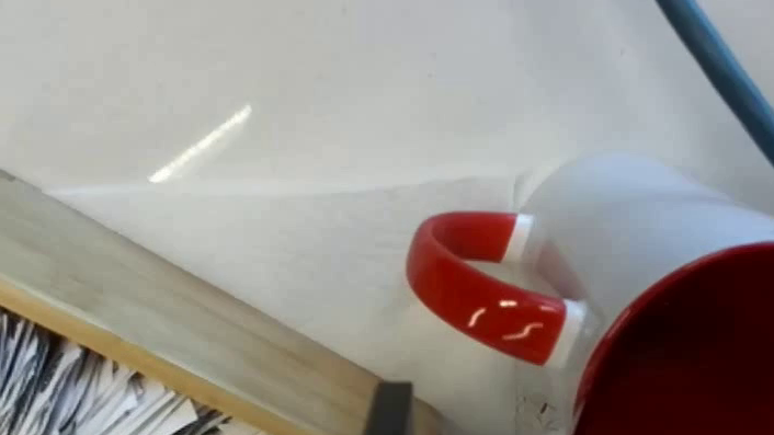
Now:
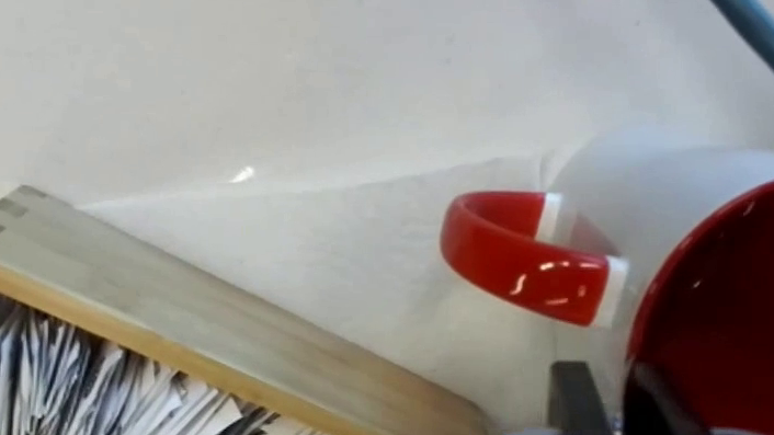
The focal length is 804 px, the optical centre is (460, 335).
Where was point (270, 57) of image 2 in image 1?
[250, 58]
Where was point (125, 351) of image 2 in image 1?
[84, 349]
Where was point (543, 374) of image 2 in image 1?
[503, 389]
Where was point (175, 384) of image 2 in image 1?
[133, 383]
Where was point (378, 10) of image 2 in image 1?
[362, 19]
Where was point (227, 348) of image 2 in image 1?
[187, 351]
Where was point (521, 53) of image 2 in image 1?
[503, 72]
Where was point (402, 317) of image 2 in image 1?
[368, 321]
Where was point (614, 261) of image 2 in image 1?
[572, 305]
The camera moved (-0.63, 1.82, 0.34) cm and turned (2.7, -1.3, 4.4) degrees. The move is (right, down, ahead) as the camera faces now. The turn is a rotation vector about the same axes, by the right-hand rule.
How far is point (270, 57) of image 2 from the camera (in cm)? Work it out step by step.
Same point in image 1: (250, 58)
Lens distortion: small
Without the rotation = (250, 58) rotated by (-2.7, 1.3, -4.4) degrees = (254, 117)
Parallax in y = 117 - 57 = 60 px
Pixels from centre = 117 - 335 = -218 px
Depth = (focal length * move down - pixels from centre * move ahead) / parallax = (804 * 1.82 - (-218) * 0.34) / 60 = (1463.28 - (-74.12)) / 60 = 1537.4 / 60 = 25.6 cm
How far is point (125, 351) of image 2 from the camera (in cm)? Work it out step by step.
Same point in image 1: (84, 349)
Lens distortion: small
Without the rotation = (84, 349) rotated by (-2.7, 1.3, -4.4) degrees = (109, 415)
Parallax in y = 415 - 351 = 64 px
Pixels from centre = 415 - 335 = 80 px
Depth = (focal length * move down - pixels from centre * move ahead) / parallax = (804 * 1.82 - 80 * 0.34) / 64 = (1463.28 - 27.2) / 64 = 1436.08 / 64 = 22.4 cm
